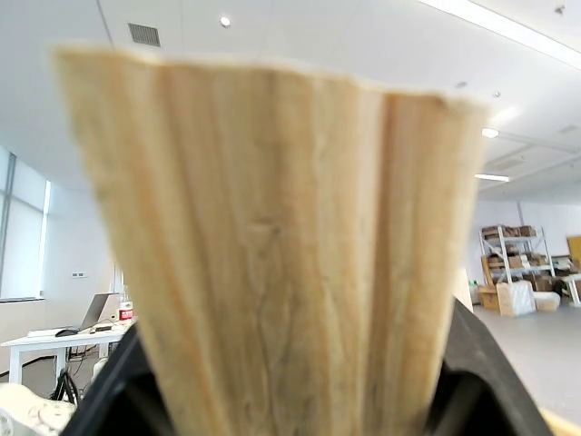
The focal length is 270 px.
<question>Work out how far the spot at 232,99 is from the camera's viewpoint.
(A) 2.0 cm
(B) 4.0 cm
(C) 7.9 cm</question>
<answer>(B)</answer>
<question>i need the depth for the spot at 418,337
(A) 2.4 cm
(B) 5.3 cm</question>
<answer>(B)</answer>
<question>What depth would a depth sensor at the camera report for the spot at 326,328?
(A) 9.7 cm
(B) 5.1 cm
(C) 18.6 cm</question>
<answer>(B)</answer>
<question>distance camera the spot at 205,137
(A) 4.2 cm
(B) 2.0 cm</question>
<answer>(A)</answer>
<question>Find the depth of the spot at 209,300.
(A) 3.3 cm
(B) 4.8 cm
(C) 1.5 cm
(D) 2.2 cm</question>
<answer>(B)</answer>
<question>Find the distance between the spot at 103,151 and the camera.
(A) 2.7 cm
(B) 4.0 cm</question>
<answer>(B)</answer>
